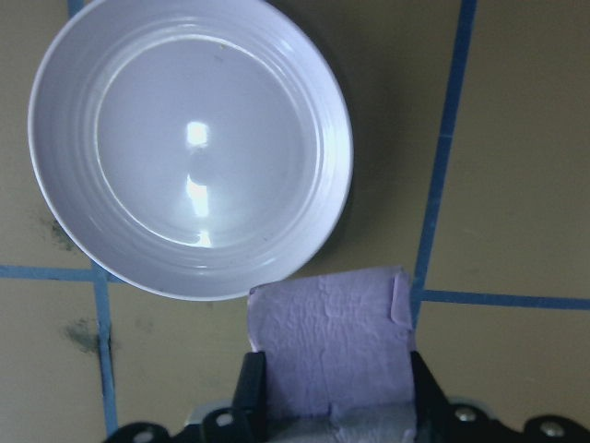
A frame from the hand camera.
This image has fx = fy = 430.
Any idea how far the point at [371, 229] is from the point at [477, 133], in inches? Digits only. 3.8
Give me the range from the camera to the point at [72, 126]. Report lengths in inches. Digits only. 10.5
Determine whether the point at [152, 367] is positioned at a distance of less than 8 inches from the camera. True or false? False.
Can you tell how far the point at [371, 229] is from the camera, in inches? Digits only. 12.2
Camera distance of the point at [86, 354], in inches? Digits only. 13.3
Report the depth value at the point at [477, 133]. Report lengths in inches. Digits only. 11.4
